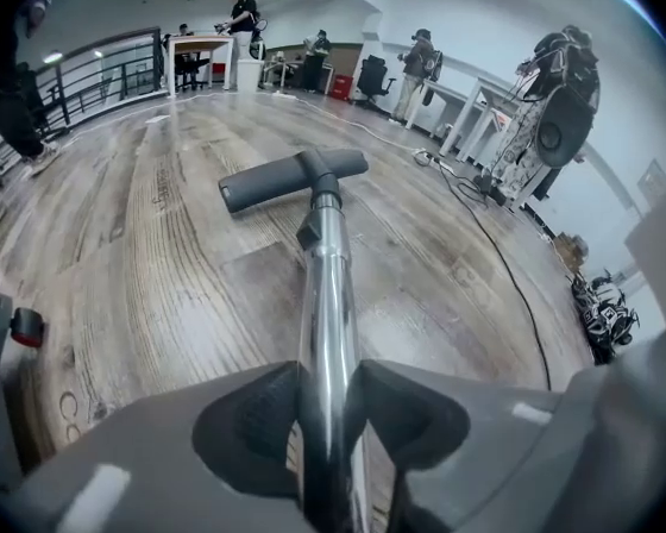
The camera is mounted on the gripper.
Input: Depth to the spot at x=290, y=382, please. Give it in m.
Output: 0.093 metres.
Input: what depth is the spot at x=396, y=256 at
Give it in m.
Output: 0.270 metres.
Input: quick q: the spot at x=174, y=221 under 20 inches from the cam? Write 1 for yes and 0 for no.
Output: 1
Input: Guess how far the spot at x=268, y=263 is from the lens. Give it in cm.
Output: 20.3 centimetres.
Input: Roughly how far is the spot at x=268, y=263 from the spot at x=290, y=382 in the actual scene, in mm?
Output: 141 millimetres.
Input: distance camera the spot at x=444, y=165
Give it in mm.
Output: 749 millimetres.
